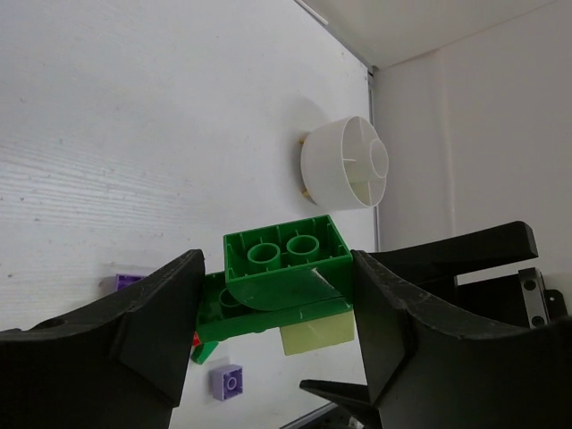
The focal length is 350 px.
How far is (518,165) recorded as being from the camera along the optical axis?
683 mm

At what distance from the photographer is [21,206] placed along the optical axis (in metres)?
0.287

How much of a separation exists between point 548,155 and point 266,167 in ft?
1.777

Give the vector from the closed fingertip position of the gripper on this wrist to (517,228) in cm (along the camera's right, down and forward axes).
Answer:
(13.3, -1.1, 4.4)

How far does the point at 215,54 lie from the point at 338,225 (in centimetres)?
35.7

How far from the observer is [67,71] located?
0.324 meters

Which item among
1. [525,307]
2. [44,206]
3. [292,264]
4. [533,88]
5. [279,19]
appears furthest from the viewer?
[533,88]

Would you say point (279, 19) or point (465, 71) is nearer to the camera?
point (279, 19)

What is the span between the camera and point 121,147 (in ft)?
1.169

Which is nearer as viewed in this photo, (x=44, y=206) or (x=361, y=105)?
(x=44, y=206)

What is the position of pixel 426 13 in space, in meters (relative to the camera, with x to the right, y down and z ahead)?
(0.283, -0.421, 0.708)

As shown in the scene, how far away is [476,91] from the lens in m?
0.749

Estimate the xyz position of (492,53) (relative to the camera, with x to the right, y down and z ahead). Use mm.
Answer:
(434, -355, 738)

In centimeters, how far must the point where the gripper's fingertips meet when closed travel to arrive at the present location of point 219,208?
30.9

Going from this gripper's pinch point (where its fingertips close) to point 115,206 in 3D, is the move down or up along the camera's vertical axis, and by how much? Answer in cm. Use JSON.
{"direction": "up", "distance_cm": 2.9}

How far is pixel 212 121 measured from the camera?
45.0cm

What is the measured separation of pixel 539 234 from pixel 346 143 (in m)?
0.413

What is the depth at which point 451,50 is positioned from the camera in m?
0.793

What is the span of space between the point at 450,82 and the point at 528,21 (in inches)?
6.74

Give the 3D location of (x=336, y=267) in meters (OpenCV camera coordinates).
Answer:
(0.018, 0.018, 0.131)

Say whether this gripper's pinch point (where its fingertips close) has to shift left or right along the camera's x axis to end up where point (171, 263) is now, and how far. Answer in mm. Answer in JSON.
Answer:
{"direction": "left", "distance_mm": 37}

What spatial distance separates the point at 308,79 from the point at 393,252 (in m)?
0.497

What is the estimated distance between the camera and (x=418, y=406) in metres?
0.072

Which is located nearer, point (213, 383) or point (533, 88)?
point (213, 383)

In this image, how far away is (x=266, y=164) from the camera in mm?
523

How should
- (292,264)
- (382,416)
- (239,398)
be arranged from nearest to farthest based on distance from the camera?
(382,416), (292,264), (239,398)

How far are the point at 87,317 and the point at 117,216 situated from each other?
29.6 centimetres
